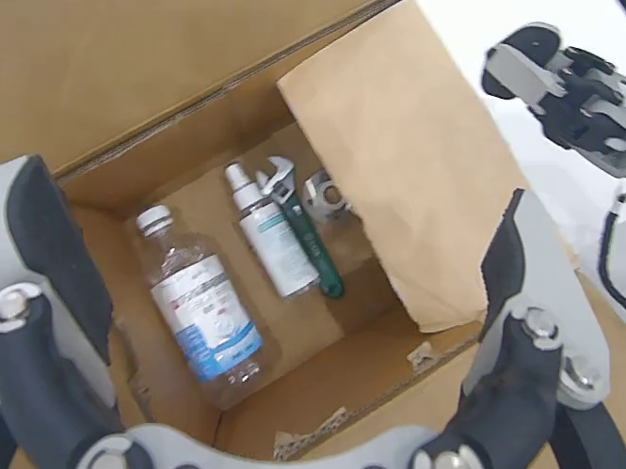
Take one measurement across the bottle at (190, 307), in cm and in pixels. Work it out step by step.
True span ~ 6.2 cm
Edge pixels: (165, 320), (232, 286)
Apparent span = sqrt((232 - 165)**2 + (320 - 286)**2) = 75 px
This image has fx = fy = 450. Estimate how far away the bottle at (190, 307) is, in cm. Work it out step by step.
Distance = focal length * true span / apparent span = 450 * 6.2 / 75 = 37.2 cm
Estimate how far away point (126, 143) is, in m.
0.301
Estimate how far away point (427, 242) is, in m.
0.301
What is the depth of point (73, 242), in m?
0.105
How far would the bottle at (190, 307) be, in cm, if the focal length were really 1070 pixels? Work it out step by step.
Distance = focal length * true span / apparent span = 1070 * 6.2 / 75 = 88.5 cm
